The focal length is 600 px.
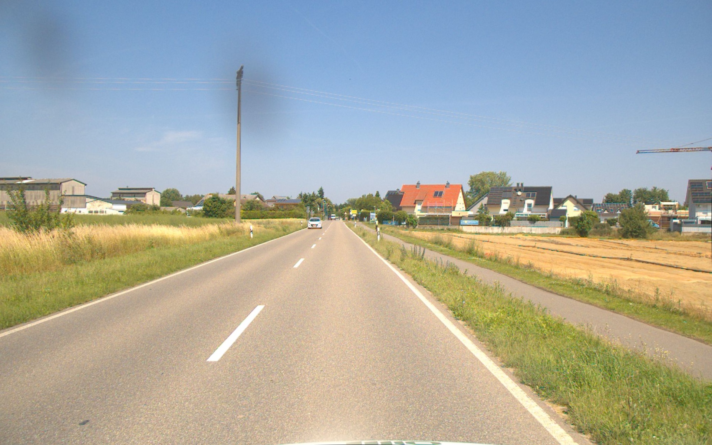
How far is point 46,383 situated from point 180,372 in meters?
1.20

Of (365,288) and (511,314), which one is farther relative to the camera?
(365,288)

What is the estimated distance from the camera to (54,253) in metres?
17.4

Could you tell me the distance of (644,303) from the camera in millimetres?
15317

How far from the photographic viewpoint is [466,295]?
38.7 ft

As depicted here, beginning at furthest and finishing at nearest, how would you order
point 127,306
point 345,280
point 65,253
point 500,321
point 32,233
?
point 32,233, point 65,253, point 345,280, point 127,306, point 500,321

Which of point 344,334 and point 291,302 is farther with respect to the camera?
point 291,302

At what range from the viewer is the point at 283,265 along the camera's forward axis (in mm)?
18765

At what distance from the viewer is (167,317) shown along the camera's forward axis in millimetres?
9224

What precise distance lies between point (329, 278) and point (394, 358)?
8485 millimetres

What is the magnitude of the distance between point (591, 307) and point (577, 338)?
293 inches

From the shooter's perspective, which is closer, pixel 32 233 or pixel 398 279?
pixel 398 279

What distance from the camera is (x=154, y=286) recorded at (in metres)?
13.6

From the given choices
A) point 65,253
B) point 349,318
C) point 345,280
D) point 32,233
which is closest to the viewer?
point 349,318

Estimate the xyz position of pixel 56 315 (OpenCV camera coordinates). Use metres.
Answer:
(-4.91, 1.48, 9.61)

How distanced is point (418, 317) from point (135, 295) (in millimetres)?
5839

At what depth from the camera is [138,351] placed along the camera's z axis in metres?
6.87

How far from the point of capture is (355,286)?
13647 mm

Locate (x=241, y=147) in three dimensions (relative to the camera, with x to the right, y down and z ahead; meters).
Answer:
(-8.99, -5.09, 44.63)

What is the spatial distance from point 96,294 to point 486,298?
756 centimetres

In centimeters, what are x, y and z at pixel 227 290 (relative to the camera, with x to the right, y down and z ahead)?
(-279, 142, 1244)

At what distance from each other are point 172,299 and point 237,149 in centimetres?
3443

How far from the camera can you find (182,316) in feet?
30.4
